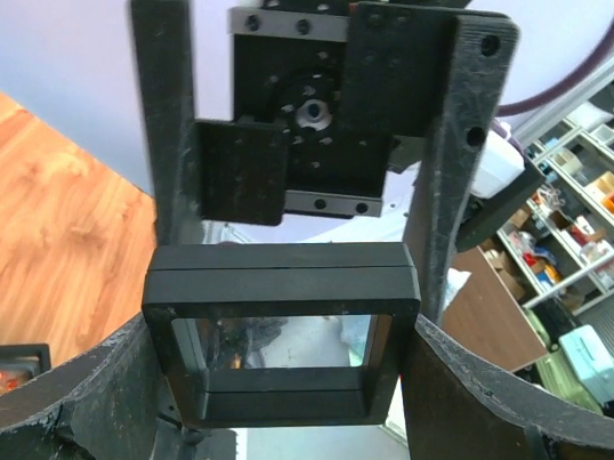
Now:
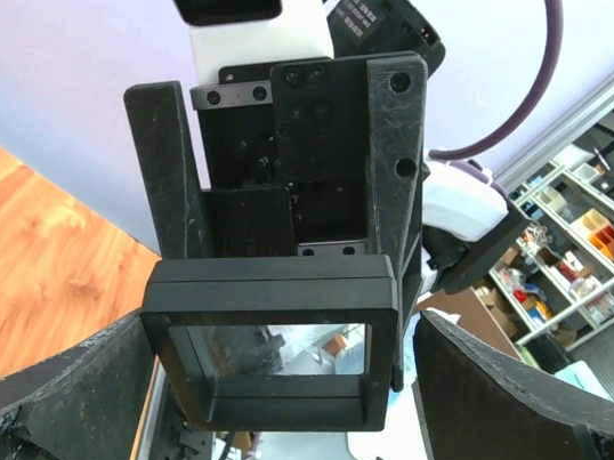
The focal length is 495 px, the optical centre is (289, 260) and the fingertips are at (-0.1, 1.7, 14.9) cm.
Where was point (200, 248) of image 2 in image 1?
[190, 182]
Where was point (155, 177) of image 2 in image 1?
[152, 99]
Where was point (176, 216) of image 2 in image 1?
[170, 143]
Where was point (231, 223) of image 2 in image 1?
[222, 158]
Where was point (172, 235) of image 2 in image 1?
[165, 164]
